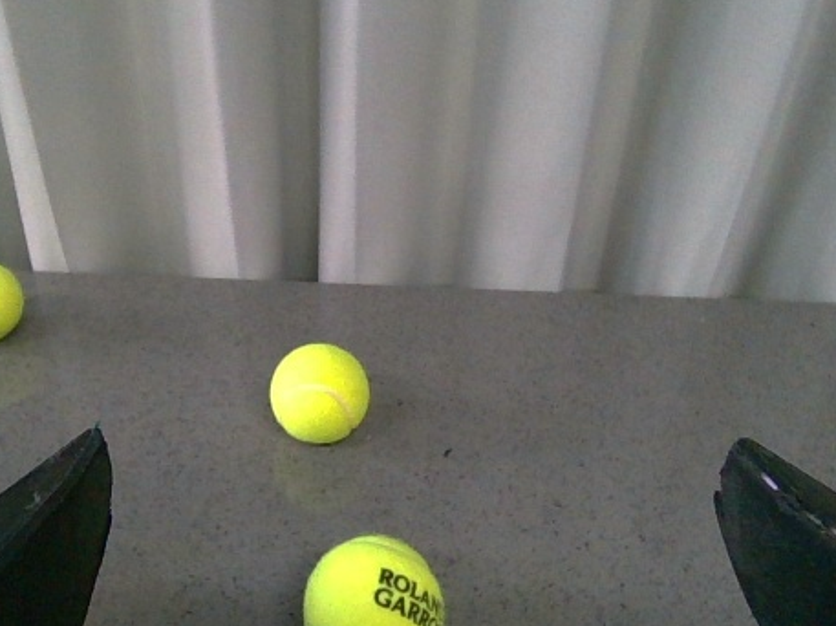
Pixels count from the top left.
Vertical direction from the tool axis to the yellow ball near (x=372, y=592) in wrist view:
down
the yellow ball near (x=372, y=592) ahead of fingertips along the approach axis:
14.0 centimeters
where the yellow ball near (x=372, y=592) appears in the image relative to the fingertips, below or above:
below
